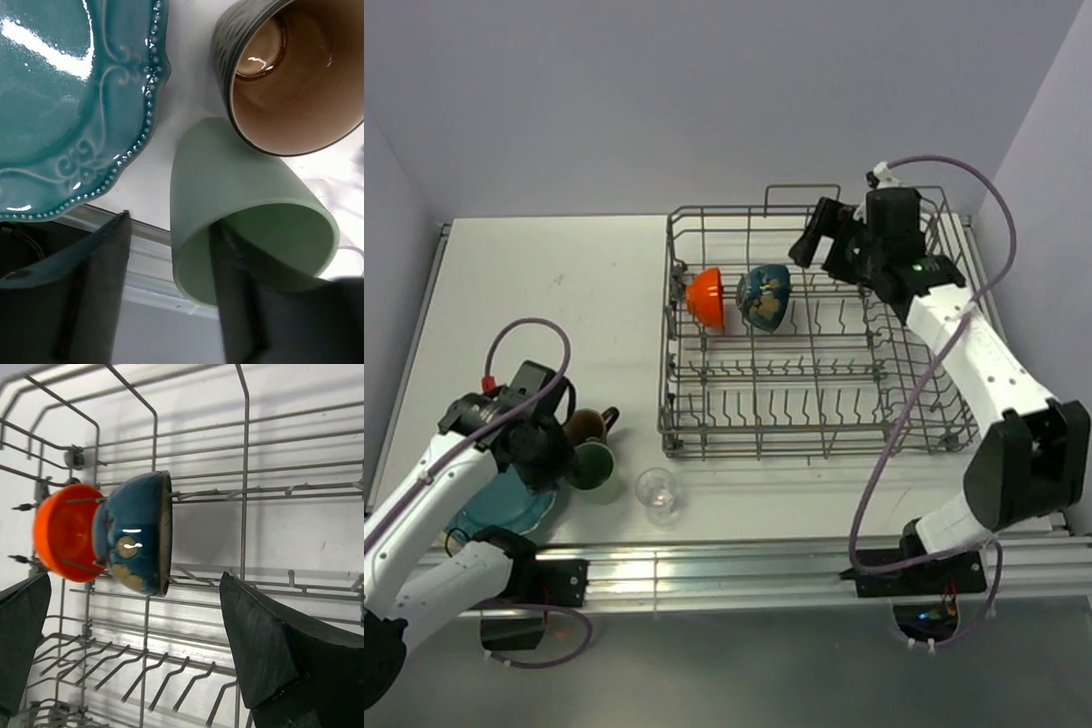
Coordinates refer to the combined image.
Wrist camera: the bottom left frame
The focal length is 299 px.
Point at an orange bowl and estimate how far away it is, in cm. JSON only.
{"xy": [57, 535], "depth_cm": 32.7}
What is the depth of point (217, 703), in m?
0.339
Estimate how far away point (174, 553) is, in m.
0.374
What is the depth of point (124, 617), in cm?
40.6
